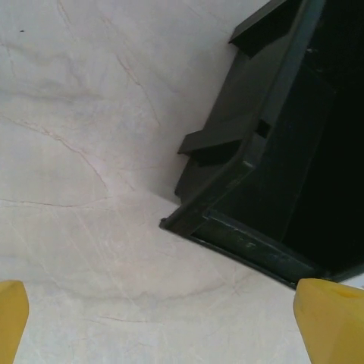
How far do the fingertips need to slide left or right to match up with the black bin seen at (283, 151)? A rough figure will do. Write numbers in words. Right: four inches.
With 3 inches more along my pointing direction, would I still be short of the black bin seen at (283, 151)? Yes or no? Yes.
